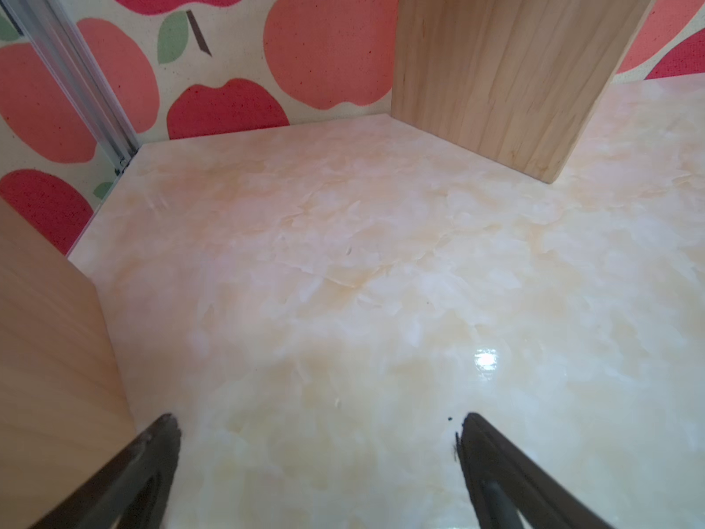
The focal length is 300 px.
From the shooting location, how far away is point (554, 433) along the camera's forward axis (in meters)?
0.170

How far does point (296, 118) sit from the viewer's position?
1.399 feet

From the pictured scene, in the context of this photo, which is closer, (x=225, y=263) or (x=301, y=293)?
(x=301, y=293)

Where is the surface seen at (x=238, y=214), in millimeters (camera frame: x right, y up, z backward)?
(-117, 48, -288)

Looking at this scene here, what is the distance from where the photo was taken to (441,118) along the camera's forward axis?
340 mm

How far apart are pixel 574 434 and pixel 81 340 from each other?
28.5cm

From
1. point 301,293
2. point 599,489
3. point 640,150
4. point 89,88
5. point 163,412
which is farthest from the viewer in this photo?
point 89,88

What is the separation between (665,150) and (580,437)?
0.303 meters

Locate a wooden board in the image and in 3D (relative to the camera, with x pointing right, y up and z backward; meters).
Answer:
(499, 77), at (0.130, 0.157, -0.277)

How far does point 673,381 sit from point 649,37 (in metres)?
0.445

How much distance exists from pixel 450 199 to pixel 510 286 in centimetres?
9.7

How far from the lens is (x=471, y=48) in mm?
281

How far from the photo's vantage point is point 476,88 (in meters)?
0.297

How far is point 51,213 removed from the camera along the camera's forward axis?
31.2cm

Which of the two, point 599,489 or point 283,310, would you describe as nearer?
point 599,489

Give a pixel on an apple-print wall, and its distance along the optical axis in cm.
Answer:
(225, 69), 37.5 cm

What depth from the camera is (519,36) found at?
0.823 ft

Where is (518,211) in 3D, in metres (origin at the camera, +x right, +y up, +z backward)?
(0.143, 0.044, -0.275)

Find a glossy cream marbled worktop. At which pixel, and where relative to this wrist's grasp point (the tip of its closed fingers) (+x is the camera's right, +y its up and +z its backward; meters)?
(362, 275), offset (0.016, 0.041, -0.141)

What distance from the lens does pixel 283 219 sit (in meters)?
0.281
